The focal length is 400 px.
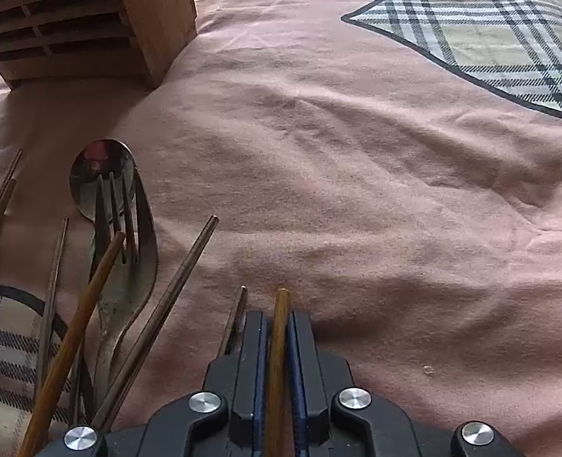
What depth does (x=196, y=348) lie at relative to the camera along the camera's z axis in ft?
0.415

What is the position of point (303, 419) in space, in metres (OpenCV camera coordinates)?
(0.005, 0.038, 0.073)

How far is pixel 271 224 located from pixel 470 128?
9.7cm

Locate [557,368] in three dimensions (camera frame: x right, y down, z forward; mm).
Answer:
(87, 44, 99)

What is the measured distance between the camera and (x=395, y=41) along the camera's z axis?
20.2 cm

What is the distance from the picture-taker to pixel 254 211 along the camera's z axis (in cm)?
15.1

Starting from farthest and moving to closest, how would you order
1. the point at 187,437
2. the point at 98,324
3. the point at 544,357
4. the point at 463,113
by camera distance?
the point at 463,113
the point at 98,324
the point at 544,357
the point at 187,437

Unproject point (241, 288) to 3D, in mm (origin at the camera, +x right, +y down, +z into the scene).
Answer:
(-13, 20, 134)

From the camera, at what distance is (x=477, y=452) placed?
0.058 meters

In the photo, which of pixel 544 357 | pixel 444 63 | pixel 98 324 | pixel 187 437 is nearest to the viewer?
pixel 187 437

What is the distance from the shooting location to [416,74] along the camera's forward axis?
0.185m

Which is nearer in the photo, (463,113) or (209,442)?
(209,442)

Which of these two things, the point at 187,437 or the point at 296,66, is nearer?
the point at 187,437

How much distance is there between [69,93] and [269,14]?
0.136 meters

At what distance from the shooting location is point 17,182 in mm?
178

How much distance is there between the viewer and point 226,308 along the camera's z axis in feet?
0.433

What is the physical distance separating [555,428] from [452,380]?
0.039 metres

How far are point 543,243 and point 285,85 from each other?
5.41 inches

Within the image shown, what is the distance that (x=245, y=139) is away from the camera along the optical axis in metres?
0.172

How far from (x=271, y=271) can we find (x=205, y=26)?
17.9 centimetres

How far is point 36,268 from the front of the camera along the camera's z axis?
150mm

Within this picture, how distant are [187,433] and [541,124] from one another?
187mm

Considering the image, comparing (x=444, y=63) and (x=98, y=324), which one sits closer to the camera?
(x=98, y=324)
